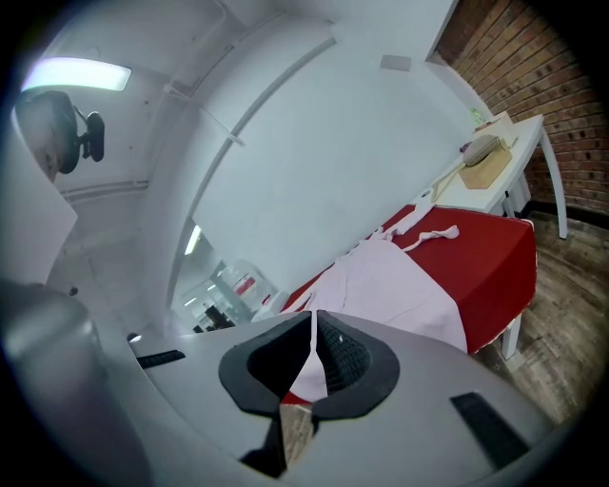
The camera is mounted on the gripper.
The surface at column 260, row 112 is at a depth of 89.7 centimeters.
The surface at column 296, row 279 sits 120.1 centimeters from the camera.
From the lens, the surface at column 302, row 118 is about 85.1 centimeters away.
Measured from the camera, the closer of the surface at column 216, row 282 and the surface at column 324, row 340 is the surface at column 324, row 340.
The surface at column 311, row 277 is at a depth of 115.9 centimeters.
